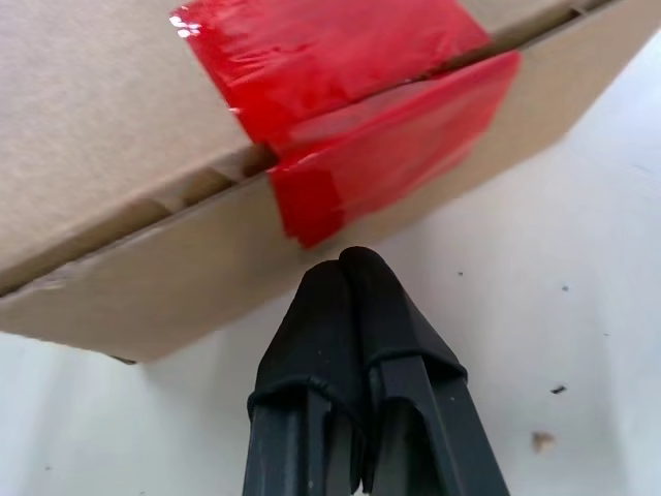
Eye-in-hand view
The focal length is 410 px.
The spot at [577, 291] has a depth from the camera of 0.10 m.
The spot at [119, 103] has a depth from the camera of 0.06 m.
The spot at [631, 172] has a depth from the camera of 0.12 m.
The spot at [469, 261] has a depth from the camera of 0.11 m.
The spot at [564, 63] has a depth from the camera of 0.08 m.
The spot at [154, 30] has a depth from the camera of 0.07 m.
